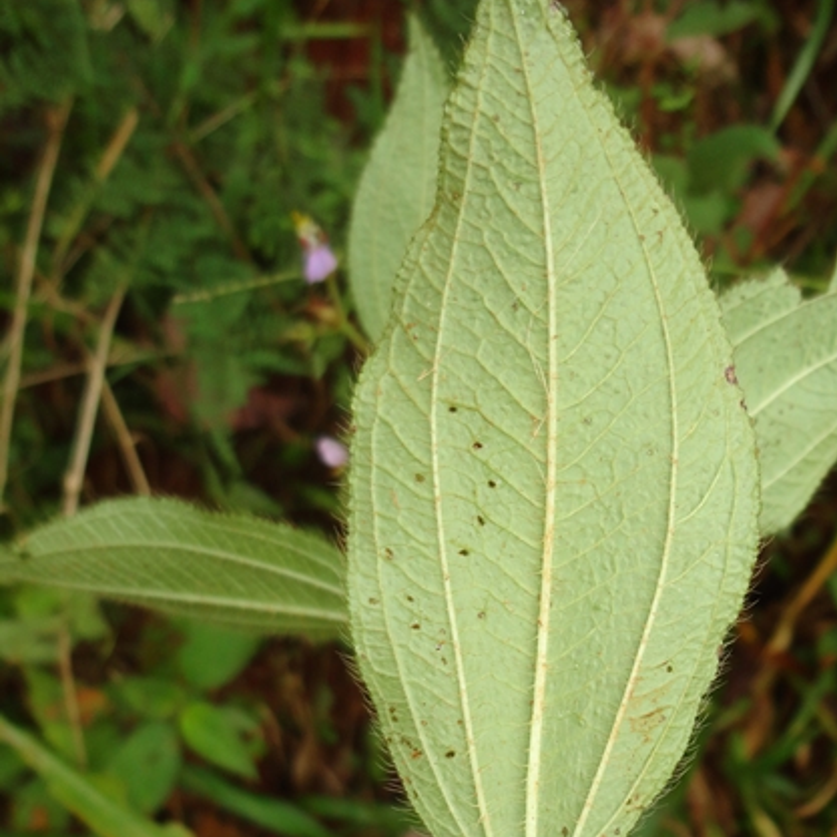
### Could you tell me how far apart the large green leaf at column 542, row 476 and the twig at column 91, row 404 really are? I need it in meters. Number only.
0.142

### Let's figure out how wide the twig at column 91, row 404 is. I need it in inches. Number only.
0.1

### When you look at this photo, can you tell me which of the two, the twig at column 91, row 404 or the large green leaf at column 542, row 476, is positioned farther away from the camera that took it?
twig

